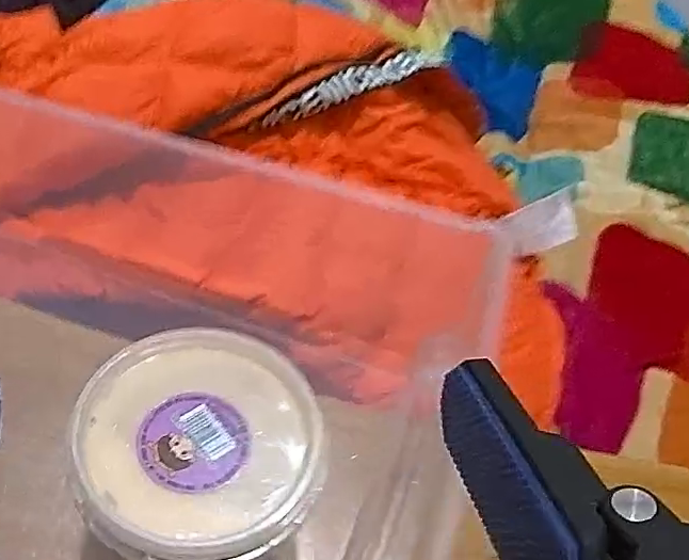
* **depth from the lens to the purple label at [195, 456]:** 160 mm
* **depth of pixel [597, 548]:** 76 mm
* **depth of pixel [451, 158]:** 395 mm
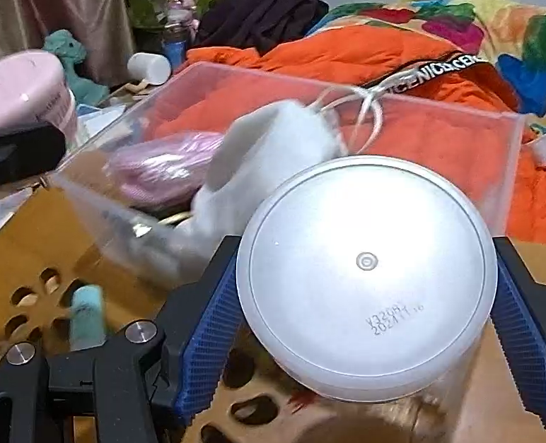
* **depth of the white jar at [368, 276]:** 98 mm
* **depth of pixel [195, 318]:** 90 mm
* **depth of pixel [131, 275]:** 289 mm
